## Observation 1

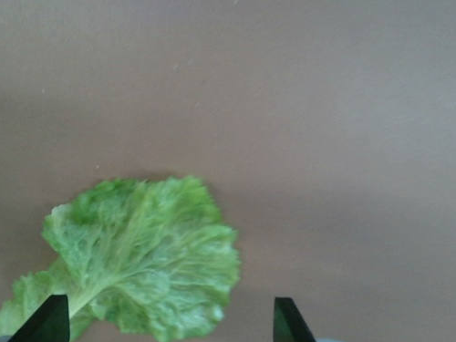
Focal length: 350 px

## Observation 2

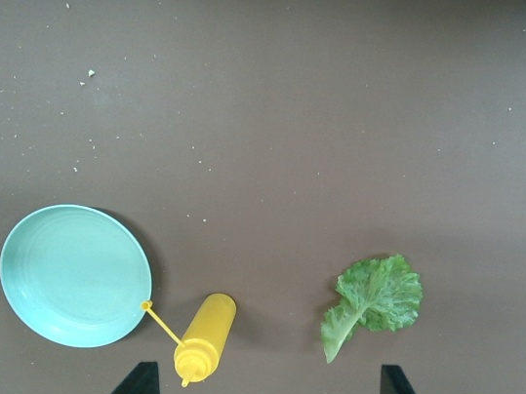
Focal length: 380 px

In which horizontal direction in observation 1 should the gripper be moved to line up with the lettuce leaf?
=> left
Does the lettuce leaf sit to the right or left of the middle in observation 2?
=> right
